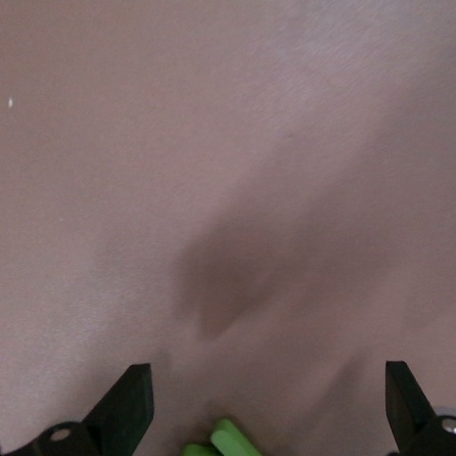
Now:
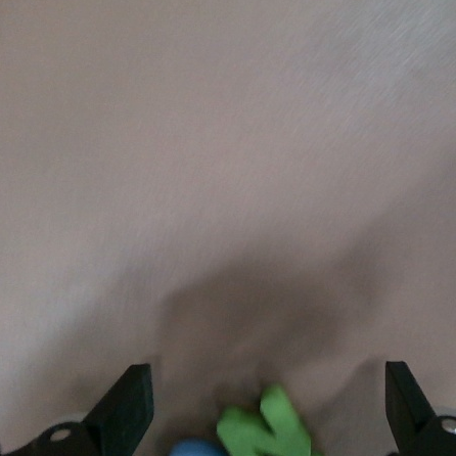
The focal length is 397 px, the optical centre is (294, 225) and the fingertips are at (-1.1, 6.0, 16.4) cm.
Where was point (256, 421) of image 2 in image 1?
[212, 453]
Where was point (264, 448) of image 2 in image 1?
out of view
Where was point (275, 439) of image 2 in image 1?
out of view
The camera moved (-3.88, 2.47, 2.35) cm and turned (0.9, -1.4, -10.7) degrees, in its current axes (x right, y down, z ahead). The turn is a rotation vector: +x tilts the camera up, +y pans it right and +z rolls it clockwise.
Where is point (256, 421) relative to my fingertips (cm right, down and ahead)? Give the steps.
In image 1: (212, 453)
Lens distortion: small
With the camera's turn undone = (212, 453) rotated by (-0.9, 1.4, 10.7) degrees = (180, 442)
Parallax in x = 180 - 256 = -76 px
Pixels from centre = 180 - 294 = -114 px
Depth = (focal length × move right - pixels from centre × move ahead) / parallax = (397 × (-3.88) - (-114) × 2.35) / (-76) = (-1540.36 - (-267.9)) / (-76) = -1272.46 / (-76) = 16.7 cm
Right of the camera = (x - centre x) × depth / focal length = (256 - 294) × 16.7 / 397 = -1.6 cm
Down from the camera = (y - centre y) × depth / focal length = (421 - 225) × 16.7 / 397 = 8.2 cm
Offset = (right, down, depth) - fingertips = (-1.6, 8.2, 16.7) - (-1.1, 6.0, 16.4) = (-0.5, 2.2, 0.3) cm
Between the fingers? no
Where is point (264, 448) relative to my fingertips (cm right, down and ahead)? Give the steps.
In image 1: out of view, so can't triangulate
Depth ≈ 15.8 cm
Right of the camera = (x - centre x) × depth / focal length = (264 - 294) × 15.8 / 397 = -1.2 cm
Down from the camera = (y - centre y) × depth / focal length = (448 - 225) × 15.8 / 397 = 8.9 cm
Offset = (right, down, depth) - fingertips = (-1.2, 8.9, 15.8) - (-1.1, 6.0, 16.4) = (-0.1, 2.9, -0.6) cm
Between the fingers? no
